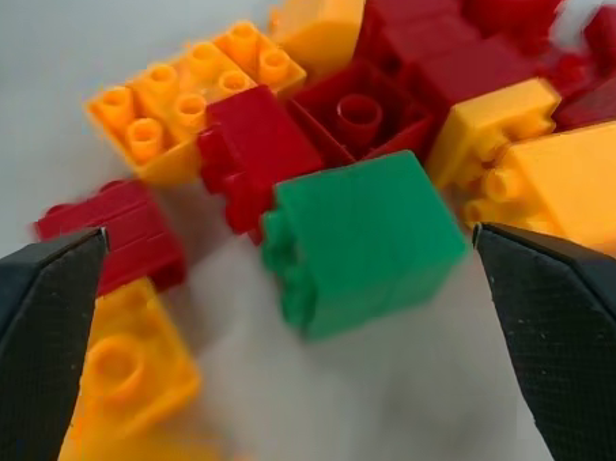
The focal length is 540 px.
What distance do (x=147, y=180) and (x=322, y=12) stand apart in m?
0.07

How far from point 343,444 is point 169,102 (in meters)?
0.10

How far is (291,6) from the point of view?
179 mm

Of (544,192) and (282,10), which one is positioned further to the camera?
(282,10)

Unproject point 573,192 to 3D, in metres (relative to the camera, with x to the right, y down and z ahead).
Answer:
(0.064, -0.009, 0.135)

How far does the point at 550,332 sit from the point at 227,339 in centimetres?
8.5

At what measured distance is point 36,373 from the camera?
0.226 feet

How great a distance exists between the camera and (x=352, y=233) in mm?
126

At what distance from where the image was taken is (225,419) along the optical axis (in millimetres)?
132

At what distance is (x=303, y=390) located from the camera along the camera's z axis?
13.8 centimetres

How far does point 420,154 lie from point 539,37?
0.07 m

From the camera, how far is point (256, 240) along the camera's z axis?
0.504 ft

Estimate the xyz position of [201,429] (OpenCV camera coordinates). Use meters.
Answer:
(-0.026, 0.048, 0.130)

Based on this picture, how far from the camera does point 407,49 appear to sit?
15.9 centimetres

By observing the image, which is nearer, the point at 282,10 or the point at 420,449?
the point at 420,449

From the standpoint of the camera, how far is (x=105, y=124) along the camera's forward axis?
0.488 feet

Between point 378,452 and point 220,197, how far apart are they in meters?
0.08

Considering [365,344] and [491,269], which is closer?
[491,269]

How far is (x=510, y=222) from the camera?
14.7cm

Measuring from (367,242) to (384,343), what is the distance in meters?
0.03

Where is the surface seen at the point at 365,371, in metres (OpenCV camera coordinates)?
(0.014, 0.036, 0.141)
